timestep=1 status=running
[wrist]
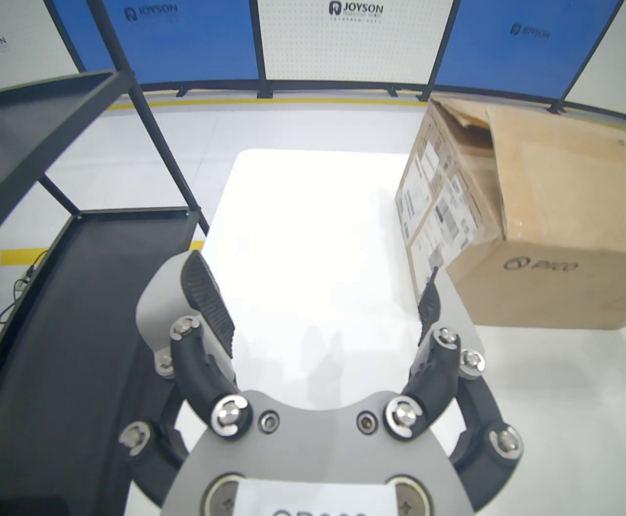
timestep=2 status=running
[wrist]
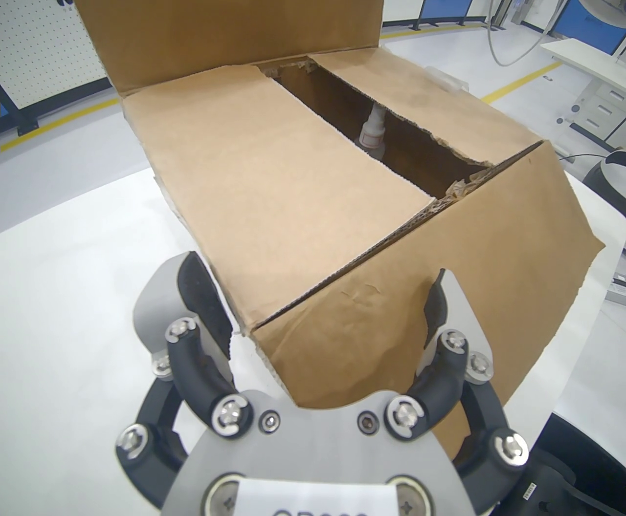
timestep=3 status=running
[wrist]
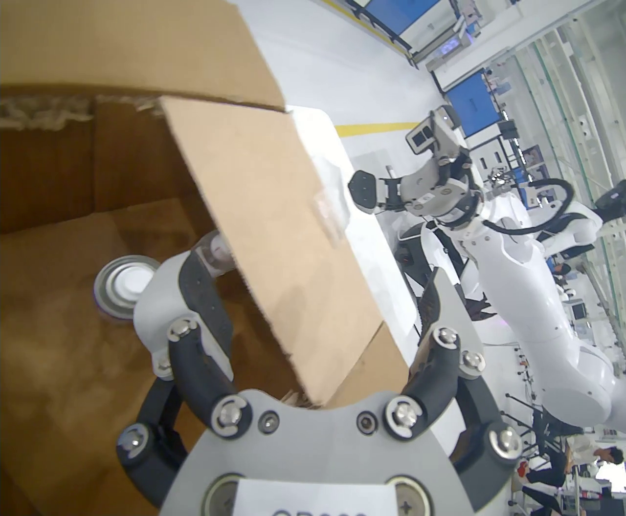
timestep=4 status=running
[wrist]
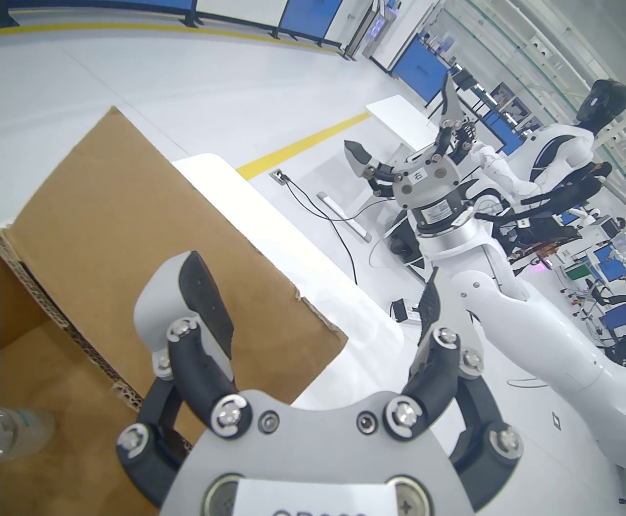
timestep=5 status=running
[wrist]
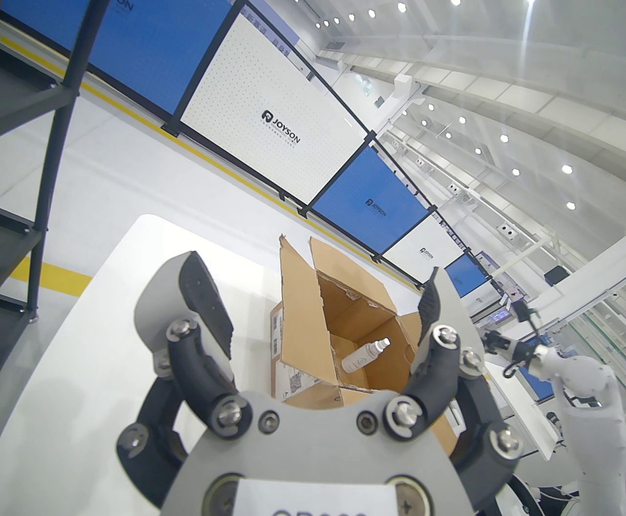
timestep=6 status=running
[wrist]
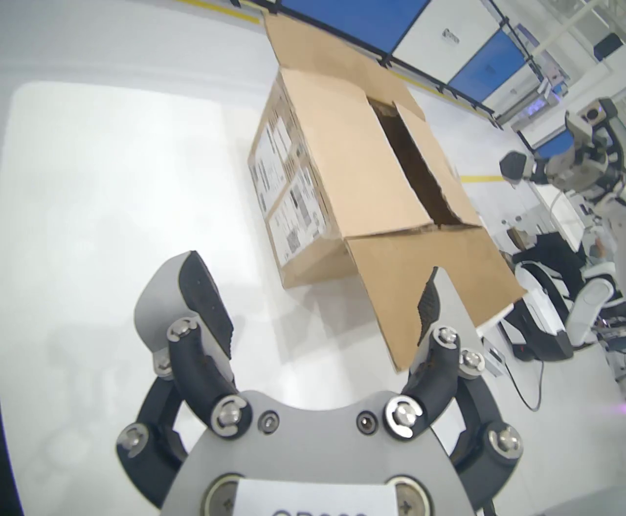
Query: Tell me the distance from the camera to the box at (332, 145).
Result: Roughly 253 millimetres.
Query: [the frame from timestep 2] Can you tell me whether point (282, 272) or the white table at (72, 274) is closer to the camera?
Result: Point (282, 272).
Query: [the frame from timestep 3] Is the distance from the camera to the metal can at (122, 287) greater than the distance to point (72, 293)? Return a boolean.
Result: False
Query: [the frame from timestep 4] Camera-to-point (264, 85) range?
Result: Roughly 2115 millimetres.
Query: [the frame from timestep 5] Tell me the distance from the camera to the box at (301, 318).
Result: Roughly 336 millimetres.
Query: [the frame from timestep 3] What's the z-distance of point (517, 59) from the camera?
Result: Roughly 4576 millimetres.
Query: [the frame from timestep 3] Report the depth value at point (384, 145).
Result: Roughly 2369 millimetres.
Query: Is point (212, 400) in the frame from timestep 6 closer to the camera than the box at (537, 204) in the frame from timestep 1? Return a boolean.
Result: True
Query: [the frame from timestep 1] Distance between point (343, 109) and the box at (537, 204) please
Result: Roughly 2109 millimetres.
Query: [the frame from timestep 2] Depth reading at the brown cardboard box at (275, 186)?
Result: Roughly 136 millimetres.
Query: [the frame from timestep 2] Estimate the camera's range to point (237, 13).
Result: Roughly 200 millimetres.
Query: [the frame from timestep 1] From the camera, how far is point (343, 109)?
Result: Roughly 1911 millimetres.
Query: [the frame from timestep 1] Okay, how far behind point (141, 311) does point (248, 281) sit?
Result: Roughly 240 millimetres.
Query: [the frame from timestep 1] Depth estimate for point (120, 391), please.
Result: Roughly 405 millimetres.
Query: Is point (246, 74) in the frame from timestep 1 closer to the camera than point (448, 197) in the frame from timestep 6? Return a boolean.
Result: False
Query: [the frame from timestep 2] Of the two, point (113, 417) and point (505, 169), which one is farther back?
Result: Point (113, 417).
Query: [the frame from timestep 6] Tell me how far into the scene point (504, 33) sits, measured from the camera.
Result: Roughly 2554 millimetres.
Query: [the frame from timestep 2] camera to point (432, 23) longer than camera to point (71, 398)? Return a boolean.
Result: True
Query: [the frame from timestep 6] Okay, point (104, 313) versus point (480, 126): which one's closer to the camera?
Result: Point (104, 313).
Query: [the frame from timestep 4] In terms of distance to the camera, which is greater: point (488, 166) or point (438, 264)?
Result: Point (488, 166).
